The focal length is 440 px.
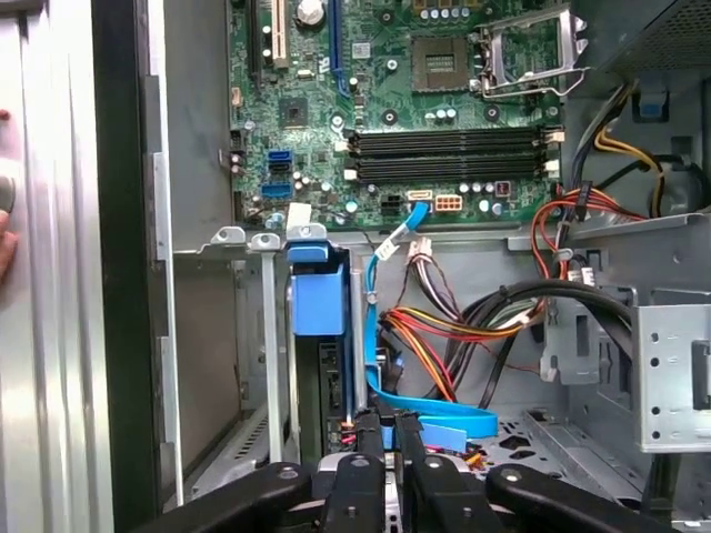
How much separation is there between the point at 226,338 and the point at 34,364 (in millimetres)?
180

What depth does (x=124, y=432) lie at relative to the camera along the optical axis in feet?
0.587

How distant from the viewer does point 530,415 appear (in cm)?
33.8

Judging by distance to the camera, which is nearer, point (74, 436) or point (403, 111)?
point (403, 111)

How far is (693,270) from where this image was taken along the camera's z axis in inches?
7.66

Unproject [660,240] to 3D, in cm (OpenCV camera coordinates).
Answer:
(15.1, -1.6, 21.6)

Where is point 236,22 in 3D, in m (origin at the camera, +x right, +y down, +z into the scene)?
(-0.093, -0.193, 0.337)

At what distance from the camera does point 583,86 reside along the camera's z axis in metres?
0.314

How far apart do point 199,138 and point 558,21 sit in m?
0.267

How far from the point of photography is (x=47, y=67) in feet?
1.191

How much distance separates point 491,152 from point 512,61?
0.071m

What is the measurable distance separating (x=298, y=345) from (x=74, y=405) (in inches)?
10.98

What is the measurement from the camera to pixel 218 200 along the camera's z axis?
0.309m

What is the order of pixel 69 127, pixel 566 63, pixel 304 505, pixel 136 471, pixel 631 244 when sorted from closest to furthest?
pixel 304 505, pixel 136 471, pixel 631 244, pixel 566 63, pixel 69 127

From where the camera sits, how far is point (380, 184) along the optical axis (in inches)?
13.06

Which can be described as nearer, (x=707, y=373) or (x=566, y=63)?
(x=707, y=373)

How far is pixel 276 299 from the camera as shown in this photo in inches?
7.84
